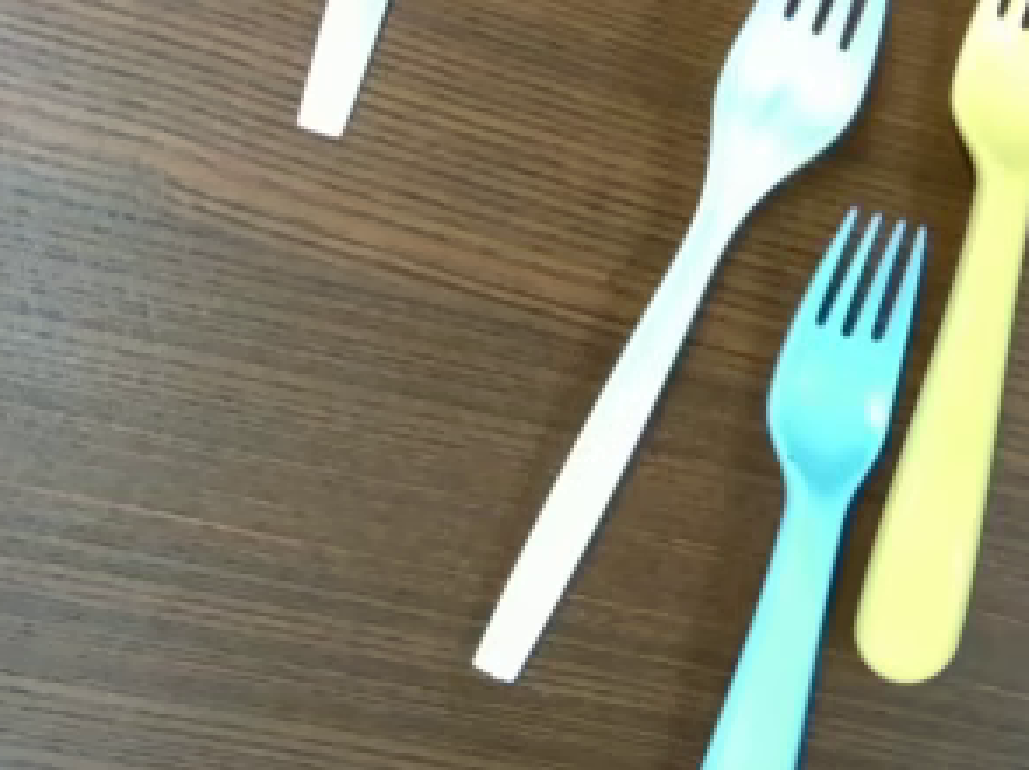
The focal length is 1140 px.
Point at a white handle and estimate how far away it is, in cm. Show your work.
Pixel: (614, 425)
Edges: (491, 675), (721, 214)
Size in the image = sqrt((721 - 491)**2 + (675 - 214)**2) = 515 px
True size ~ 10.2 cm
Depth = focal length * true size / size in the image = 1140 * 10.2 / 515 = 22.6 cm
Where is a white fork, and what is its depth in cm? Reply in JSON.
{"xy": [803, 57], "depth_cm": 21.9}
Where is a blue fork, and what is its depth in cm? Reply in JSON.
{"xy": [841, 365], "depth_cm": 22.8}
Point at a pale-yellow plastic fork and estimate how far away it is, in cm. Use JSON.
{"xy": [1027, 33], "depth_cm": 23.4}
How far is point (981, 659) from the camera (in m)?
0.236
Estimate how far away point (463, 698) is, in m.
0.223
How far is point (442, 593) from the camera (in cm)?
22.3
